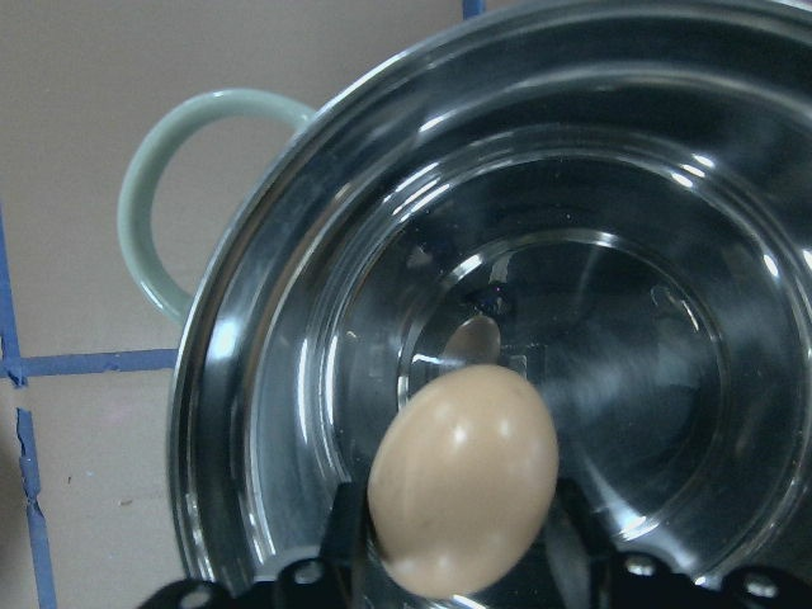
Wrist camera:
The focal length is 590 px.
Estimate the gripper-frame move that brings the fingertips to the tan egg at [462, 484].

In the tool frame, the tan egg at [462, 484] is offset from the fingertips by 1 mm to the right, 15 mm up and 14 mm back.

